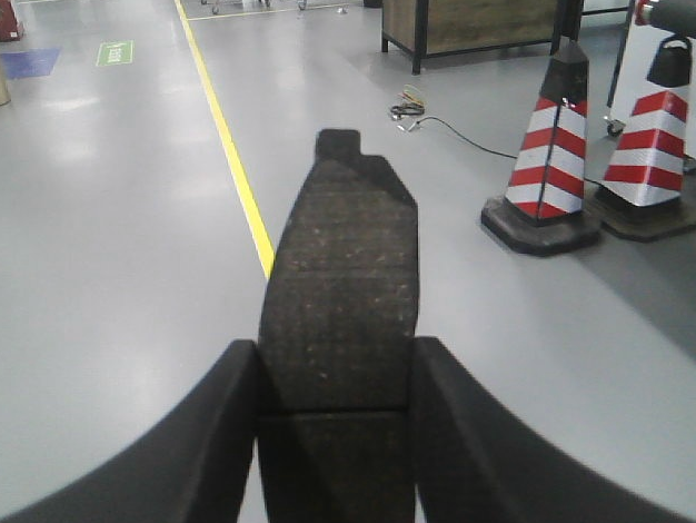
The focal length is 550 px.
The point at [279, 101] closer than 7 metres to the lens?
yes
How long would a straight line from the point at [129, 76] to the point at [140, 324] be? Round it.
2.8 metres
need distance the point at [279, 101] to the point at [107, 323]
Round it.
2.0 metres
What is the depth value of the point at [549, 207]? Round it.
1.9 metres
